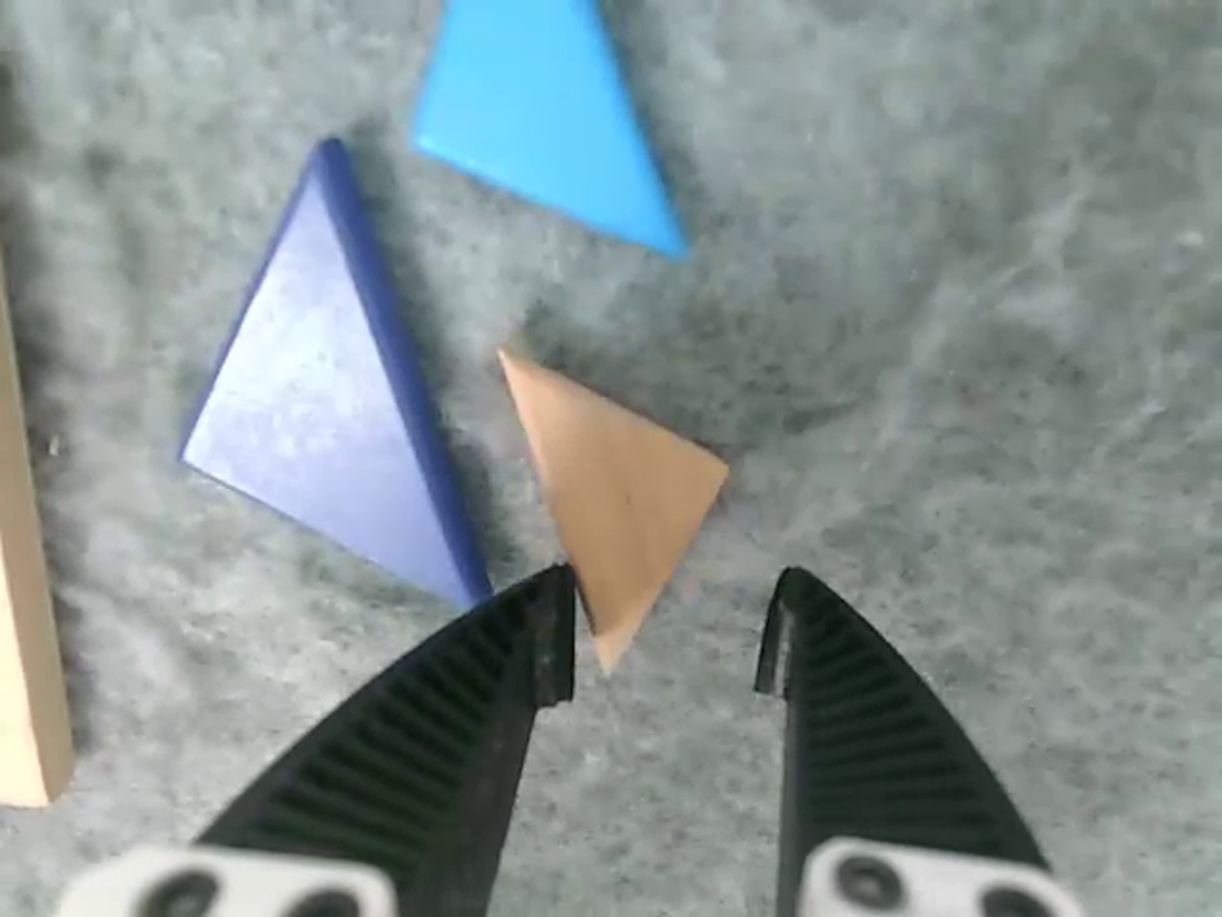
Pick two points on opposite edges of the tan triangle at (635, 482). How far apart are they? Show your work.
Actual size ≈ 2.5 cm
Endpoints: (549, 512), (715, 455)
Size in the image = sqrt((715 - 549)^2 + (512 - 455)^2) = 176 px
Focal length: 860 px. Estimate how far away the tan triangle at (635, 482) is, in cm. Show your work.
Distance from the camera = focal length * actual size / size in the image = 860 * 2.5 / 176 = 12.2 cm
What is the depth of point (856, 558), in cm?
13.1
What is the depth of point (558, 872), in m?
0.163
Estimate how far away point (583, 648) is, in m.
0.141
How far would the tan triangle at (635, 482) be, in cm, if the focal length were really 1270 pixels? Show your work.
Distance from the camera = focal length * actual size / size in the image = 1270 * 2.5 / 176 = 18.0 cm
